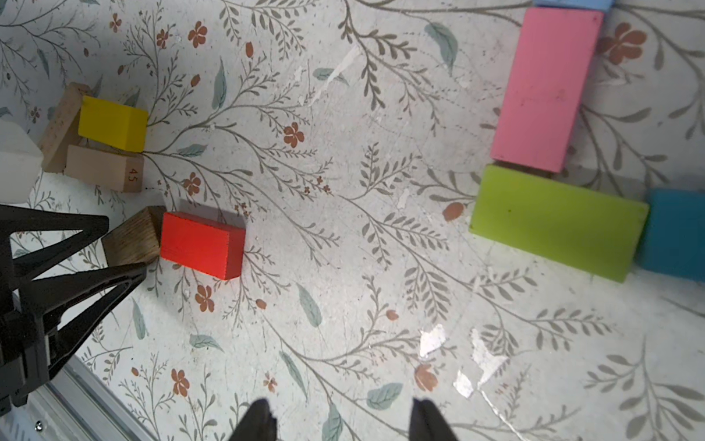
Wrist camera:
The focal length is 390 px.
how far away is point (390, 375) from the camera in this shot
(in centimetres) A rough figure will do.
It's 21 centimetres away.
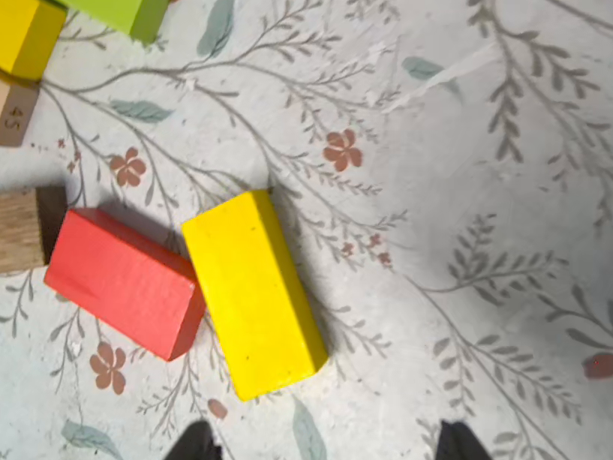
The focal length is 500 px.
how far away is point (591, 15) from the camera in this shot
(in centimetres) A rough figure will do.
It's 15 centimetres away.
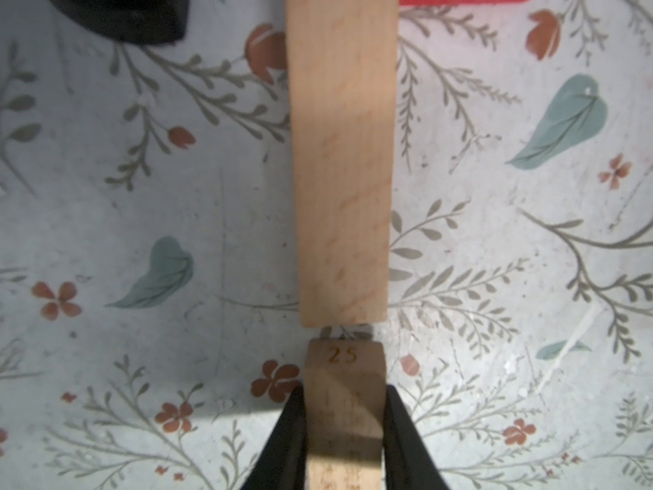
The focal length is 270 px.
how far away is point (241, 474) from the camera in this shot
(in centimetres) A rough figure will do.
It's 10 centimetres away.
